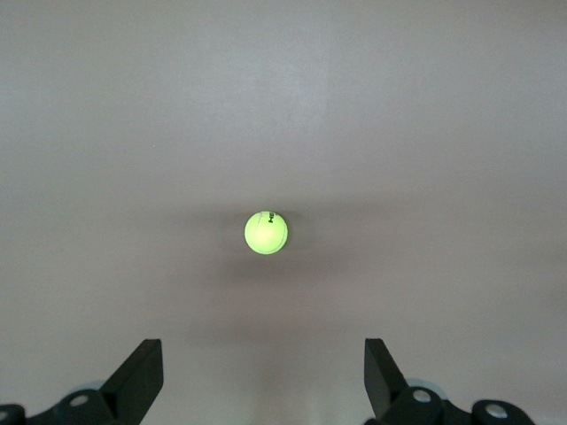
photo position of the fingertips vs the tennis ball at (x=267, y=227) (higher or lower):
lower
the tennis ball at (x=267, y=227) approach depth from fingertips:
33 cm
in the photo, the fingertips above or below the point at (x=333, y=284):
below
